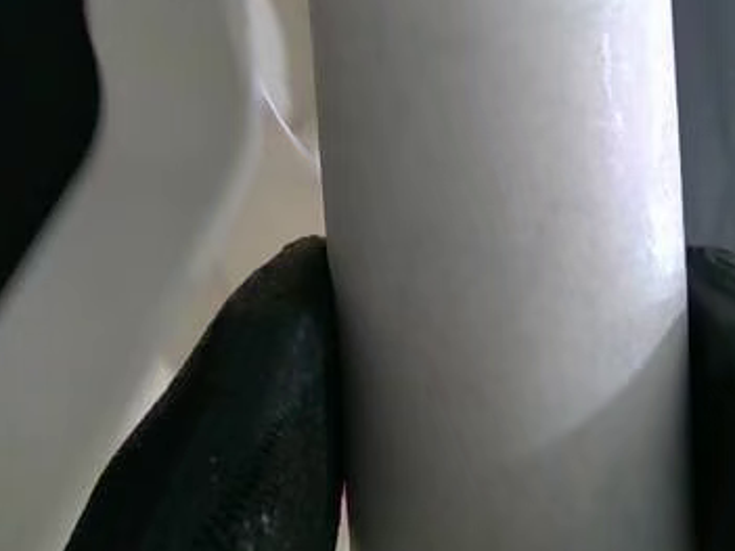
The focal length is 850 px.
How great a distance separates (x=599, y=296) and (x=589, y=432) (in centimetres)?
1.2

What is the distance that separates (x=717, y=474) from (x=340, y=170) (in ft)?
0.143

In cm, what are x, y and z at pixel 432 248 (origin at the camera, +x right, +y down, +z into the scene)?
(0.6, -0.2, 7.4)

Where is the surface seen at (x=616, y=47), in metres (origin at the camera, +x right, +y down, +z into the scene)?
(0.022, -0.020, 0.073)

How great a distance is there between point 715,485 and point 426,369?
1.10 inches

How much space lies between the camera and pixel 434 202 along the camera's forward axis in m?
0.074

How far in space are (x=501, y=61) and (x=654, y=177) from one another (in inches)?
0.69

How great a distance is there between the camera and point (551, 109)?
0.071 meters

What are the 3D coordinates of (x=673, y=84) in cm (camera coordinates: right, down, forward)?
(2.9, -1.8, 7.8)

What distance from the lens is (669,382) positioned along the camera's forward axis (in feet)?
0.249

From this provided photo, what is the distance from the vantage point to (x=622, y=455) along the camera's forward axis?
0.074 metres

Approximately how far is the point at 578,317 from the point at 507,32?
2.5cm

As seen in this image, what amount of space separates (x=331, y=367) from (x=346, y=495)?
15mm

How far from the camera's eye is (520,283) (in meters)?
0.072

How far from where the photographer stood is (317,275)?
0.086 meters

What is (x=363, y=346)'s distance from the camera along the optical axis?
0.080 metres

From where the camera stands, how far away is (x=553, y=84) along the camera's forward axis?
0.071 meters

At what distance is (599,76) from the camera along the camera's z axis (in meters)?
0.072
